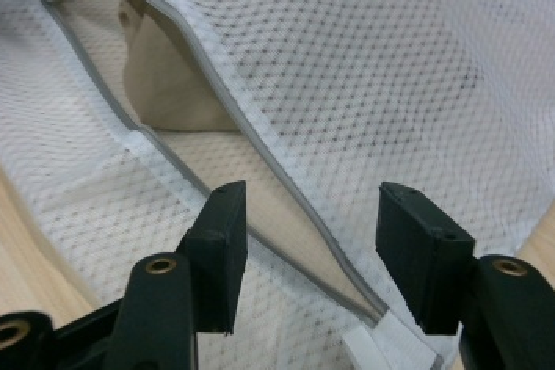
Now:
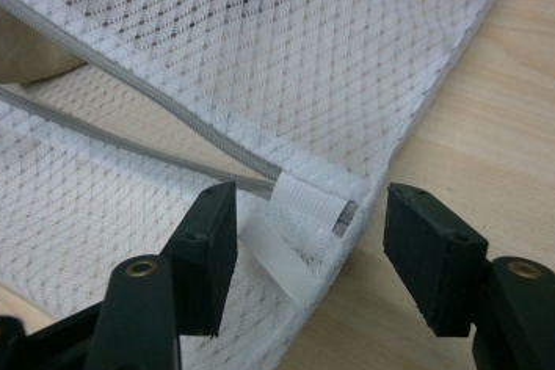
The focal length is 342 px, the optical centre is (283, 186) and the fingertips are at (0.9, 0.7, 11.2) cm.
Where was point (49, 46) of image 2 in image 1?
[199, 112]
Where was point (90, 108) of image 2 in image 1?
[210, 173]
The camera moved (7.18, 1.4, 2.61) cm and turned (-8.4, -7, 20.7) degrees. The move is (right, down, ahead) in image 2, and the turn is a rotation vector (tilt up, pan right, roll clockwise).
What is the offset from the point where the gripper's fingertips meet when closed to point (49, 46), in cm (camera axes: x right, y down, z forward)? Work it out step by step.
Match in image 1: (199, 112)
Lens distortion: small
Corrected for the turn = (199, 112) rotated by (8.4, 7, -20.7) degrees = (209, 89)
Shift in x = 209 - 49 = 160 px
Pixels from centre = 209 - 283 = -74 px
Depth = (focal length × move right - pixels from centre × move ahead) / shift = (342 × 7.18 - (-74) × 2.61) / 160 = (2455.56 - (-193.14)) / 160 = 2648.7 / 160 = 16.6 cm
Right of the camera ≈ -11.5 cm
Down from the camera ≈ -6.9 cm
From the fingertips = (right, down, depth) - fingertips = (-11.5, -6.9, 16.6) - (0.9, 0.7, 11.2) = (-12.4, -7.6, 5.4) cm
Would closing now pinch that exact spot? no
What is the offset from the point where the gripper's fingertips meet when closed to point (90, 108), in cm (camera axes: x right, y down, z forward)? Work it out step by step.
Match in image 1: (210, 173)
Lens distortion: small
Corrected for the turn = (210, 173) rotated by (8.4, 7, -20.7) degrees = (243, 143)
Shift in x = 243 - 90 = 153 px
Pixels from centre = 243 - 283 = -40 px
Depth = (focal length × move right - pixels from centre × move ahead) / shift = (342 × 7.18 - (-40) × 2.61) / 153 = (2455.56 - (-104.4)) / 153 = 2559.96 / 153 = 16.7 cm
Right of the camera = (x - centre x) × depth / focal length = (90 - 283) × 16.7 / 342 = -9.4 cm
Down from the camera = (y - centre y) × depth / focal length = (108 - 186) × 16.7 / 342 = -3.8 cm
From the fingertips = (right, down, depth) - fingertips = (-9.4, -3.8, 16.7) - (0.9, 0.7, 11.2) = (-10.3, -4.5, 5.5) cm
Would closing now pinch that exact spot? no
